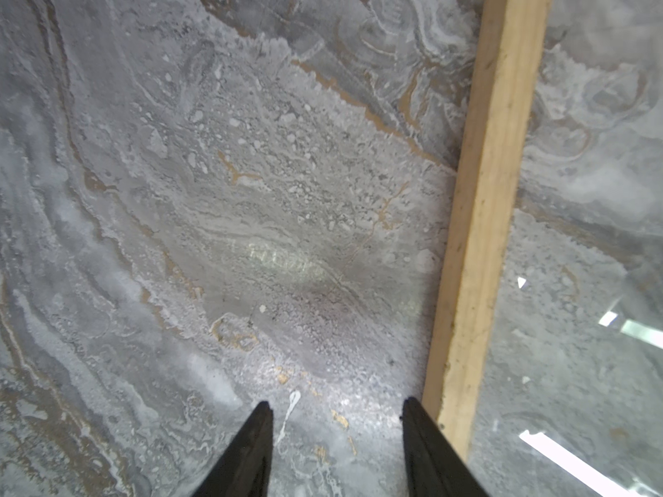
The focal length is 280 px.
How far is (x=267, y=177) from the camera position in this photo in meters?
0.122

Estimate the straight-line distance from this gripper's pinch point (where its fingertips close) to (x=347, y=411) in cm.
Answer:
4.5

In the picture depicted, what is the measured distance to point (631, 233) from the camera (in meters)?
0.116

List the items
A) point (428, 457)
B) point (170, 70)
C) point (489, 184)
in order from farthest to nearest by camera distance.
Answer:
point (170, 70), point (489, 184), point (428, 457)

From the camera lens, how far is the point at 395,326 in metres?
0.126

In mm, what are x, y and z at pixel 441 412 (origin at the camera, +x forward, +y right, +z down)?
(108, 44, 61)

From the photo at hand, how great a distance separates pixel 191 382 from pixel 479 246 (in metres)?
0.141

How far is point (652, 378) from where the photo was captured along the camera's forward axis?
0.403ft

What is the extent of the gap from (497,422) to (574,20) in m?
0.162

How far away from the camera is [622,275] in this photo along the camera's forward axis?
11.9cm

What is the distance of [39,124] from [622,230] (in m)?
0.255

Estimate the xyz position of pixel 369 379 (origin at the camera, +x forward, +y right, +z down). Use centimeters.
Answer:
(13.0, 1.8, 5.8)

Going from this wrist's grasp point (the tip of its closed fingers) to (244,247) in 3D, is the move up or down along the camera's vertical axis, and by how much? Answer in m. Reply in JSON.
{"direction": "up", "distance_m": 0.054}

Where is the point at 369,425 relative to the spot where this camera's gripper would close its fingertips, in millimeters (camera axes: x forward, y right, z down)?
(40, 17, 27)

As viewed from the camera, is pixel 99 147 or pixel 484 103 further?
pixel 99 147

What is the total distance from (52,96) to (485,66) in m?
0.177

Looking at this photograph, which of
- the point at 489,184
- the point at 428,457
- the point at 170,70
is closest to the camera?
the point at 428,457

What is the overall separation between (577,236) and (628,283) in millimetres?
31

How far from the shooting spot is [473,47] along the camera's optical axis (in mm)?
112

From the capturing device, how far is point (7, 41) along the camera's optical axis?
12.2cm

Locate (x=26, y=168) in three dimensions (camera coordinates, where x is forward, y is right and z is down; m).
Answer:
(0.128, -0.136, -0.033)

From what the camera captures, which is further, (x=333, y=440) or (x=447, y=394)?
(x=333, y=440)

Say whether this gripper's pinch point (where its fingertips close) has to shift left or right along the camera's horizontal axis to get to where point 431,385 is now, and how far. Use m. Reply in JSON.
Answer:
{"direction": "right", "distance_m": 0.042}

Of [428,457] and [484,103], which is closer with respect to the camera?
[428,457]

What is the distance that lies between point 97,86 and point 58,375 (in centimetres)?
12.9

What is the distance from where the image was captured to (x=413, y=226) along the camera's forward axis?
0.121 m

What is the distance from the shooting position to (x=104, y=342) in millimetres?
135
